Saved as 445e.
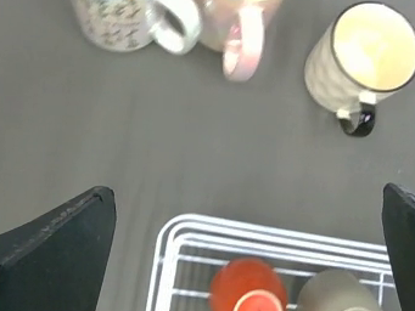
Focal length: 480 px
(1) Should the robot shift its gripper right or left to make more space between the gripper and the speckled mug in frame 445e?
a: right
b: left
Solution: a
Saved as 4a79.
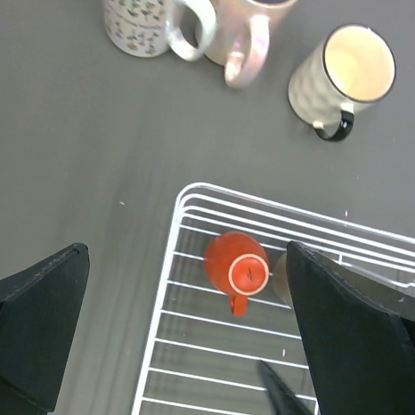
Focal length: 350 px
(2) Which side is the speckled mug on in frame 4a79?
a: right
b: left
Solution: b
